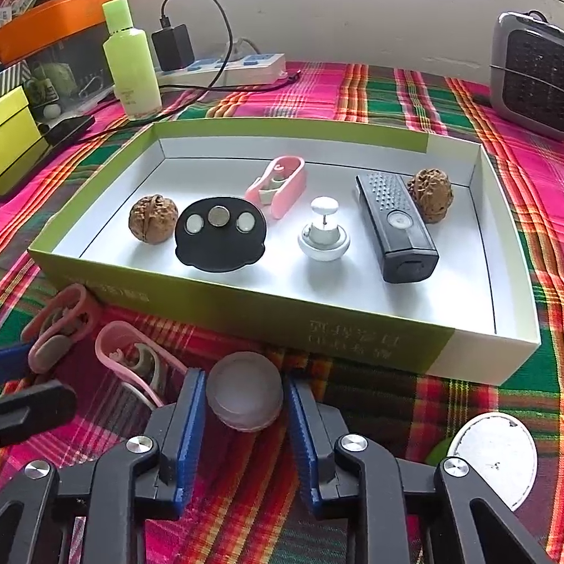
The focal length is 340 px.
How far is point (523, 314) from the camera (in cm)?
10.0
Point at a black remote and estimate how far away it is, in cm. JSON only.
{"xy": [406, 250], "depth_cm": 13.5}
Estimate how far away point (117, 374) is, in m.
0.134
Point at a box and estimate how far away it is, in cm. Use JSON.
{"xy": [480, 317], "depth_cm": 13.1}
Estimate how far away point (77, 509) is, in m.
0.064
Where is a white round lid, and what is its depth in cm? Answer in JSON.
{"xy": [245, 392], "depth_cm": 11.6}
